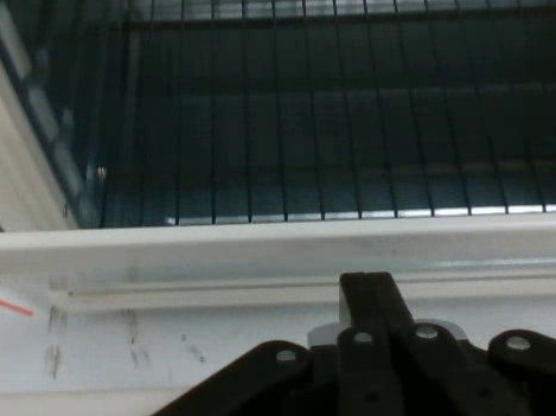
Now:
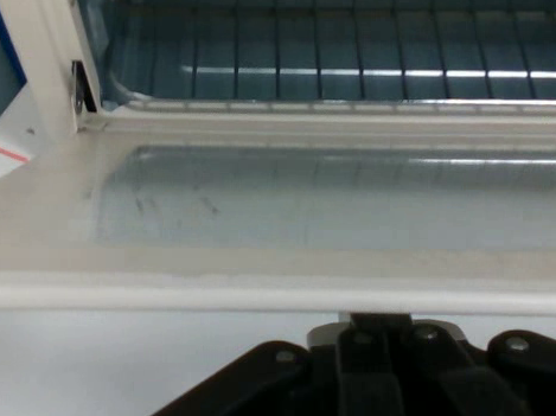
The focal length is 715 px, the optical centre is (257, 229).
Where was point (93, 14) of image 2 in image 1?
[84, 208]
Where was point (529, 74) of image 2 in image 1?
[473, 216]
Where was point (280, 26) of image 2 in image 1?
[251, 178]
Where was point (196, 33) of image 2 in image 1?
[177, 190]
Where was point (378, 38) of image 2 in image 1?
[339, 186]
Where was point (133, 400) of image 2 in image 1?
out of view
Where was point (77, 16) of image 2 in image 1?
[70, 222]
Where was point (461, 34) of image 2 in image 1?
[412, 179]
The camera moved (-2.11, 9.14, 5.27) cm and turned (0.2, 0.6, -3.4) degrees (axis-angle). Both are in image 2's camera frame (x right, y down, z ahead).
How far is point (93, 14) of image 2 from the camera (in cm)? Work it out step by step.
Same point in image 1: (84, 208)
Lens distortion: small
Without the rotation = (84, 208) rotated by (-0.2, -0.6, 3.4) degrees = (78, 200)
Shift in y = 200 - 14 = 186 px
Pixels from centre = 200 - 229 = -29 px
Depth = (focal length * move down - pixels from centre * move ahead) / shift = (715 * 9.14 - (-29) * 5.27) / 186 = (6535.1 - (-152.83)) / 186 = 6687.93 / 186 = 36.0 cm
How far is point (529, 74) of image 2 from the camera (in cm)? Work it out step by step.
Same point in image 1: (473, 216)
Lens distortion: small
Without the rotation = (473, 216) rotated by (-0.2, -0.6, 3.4) degrees = (465, 231)
Shift in y = 231 - 74 = 157 px
Pixels from centre = 231 - 229 = 2 px
Depth = (focal length * move down - pixels from centre * move ahead) / shift = (715 * 9.14 - 2 * 5.27) / 157 = (6535.1 - 10.54) / 157 = 6524.56 / 157 = 41.6 cm
